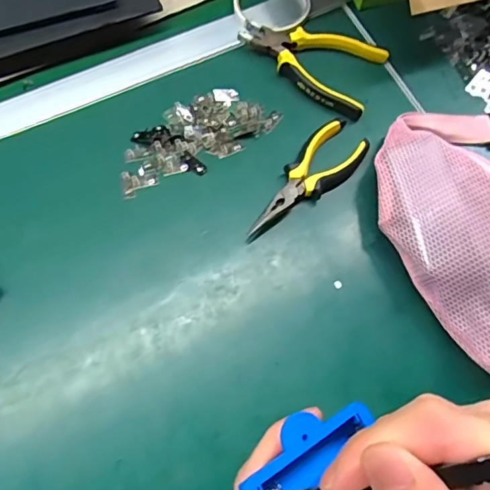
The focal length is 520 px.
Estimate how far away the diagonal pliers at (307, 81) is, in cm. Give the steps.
Edges: (238, 33), (388, 56)
True size across the line of sight ≈ 16.6 cm
Apparent size = √((388 − 238)² + (56 − 33)²) = 152 px
Distance from the camera = focal length × true size / apparent size = 520 × 16.6 / 152 = 56.8 cm
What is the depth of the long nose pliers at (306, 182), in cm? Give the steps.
Edges: (345, 122), (246, 241)
True size across the line of sight ≈ 15.5 cm
Apparent size = √((345 − 246)² + (241 − 122)²) = 155 px
Distance from the camera = focal length × true size / apparent size = 520 × 15.5 / 155 = 52.0 cm
